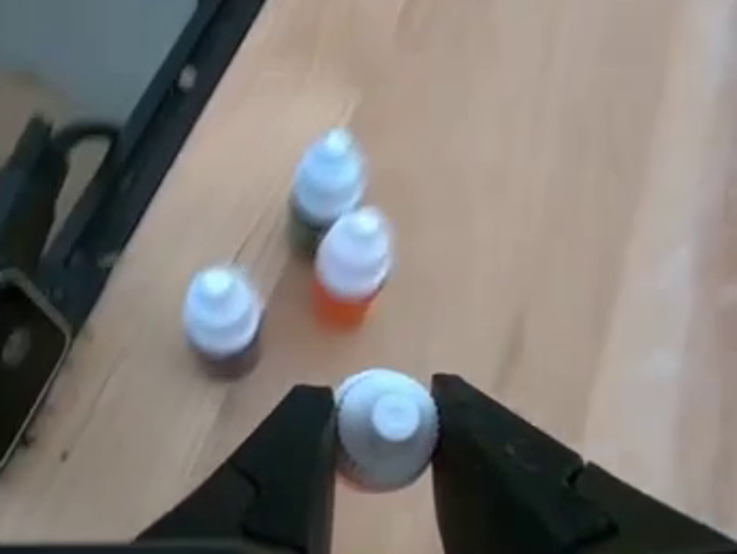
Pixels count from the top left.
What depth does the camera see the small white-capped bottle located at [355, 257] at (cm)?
16cm
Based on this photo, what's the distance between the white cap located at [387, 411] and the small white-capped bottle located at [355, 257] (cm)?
7cm
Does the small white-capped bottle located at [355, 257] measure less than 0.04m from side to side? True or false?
true
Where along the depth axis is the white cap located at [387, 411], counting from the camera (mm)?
92mm
